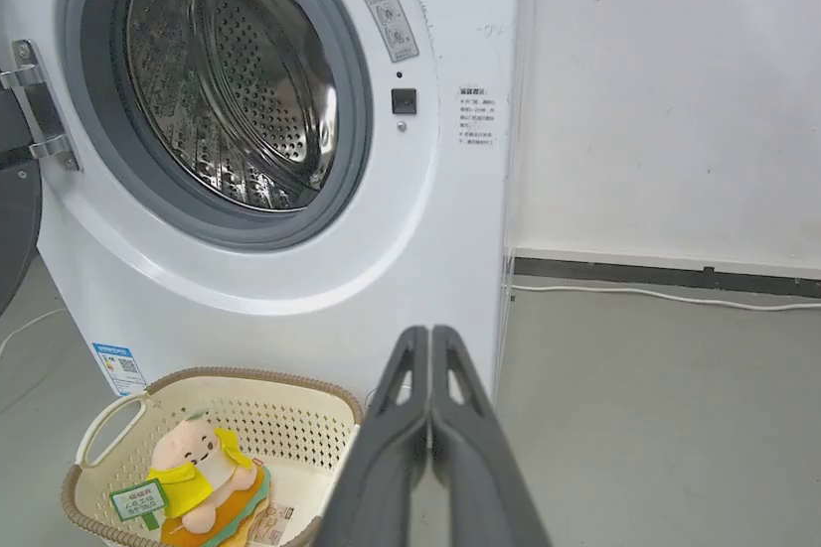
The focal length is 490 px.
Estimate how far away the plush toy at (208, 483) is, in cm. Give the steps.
True span ≈ 13.8 cm
Endpoints: (150, 472), (267, 495)
Span in pixels = √((267 - 150)² + (495 - 472)²) = 119 px
Distance from the camera = focal length · true span / span in pixels = 490 · 13.8 / 119 = 56.8 cm
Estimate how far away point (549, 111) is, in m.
0.896
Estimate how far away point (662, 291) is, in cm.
101.0
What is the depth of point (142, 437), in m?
0.606
